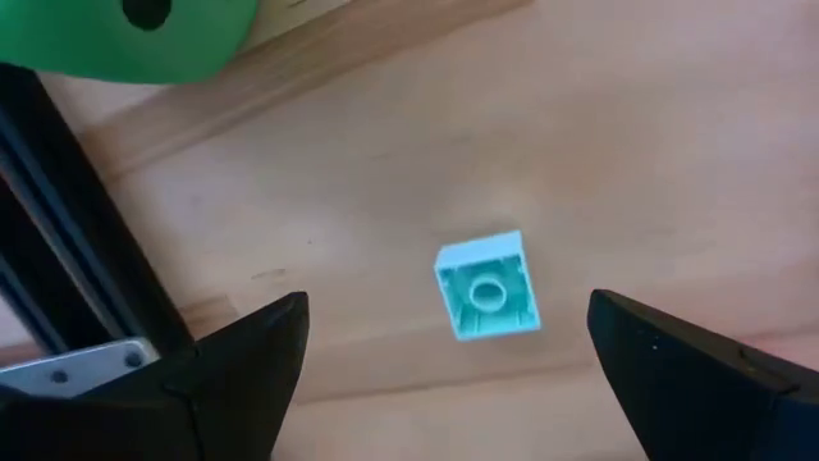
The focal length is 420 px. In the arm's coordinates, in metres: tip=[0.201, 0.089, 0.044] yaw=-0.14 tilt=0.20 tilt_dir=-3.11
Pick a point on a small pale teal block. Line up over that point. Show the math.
Small pale teal block: pixel (481, 270)
Spot straight below the gripper: (469, 225)
Gap right in the image ≈ 0.007 m
Gap up in the image ≈ -0.011 m
Image right, in the arm's axes = (cos(yaw), sin(yaw)) = (cos(-0.14), sin(-0.14)) = (0.990, -0.140)
Image up, in the arm's axes = (-sin(yaw), cos(yaw)) = (0.140, 0.990)
Move = gap right × image right + gap up × image up = 0.007 × (0.990, -0.140) + (-0.011) × (0.140, 0.990) = (0.005, -0.012) m
Goal = tip + move = (0.201, 0.089) + (0.005, -0.012) = (0.206, 0.077) m
Length of the move = √(0.005² + (-0.012)²) = 0.013 m
Lined up before the move (within 0.02 m)? 0.013 < 0.02, so yes
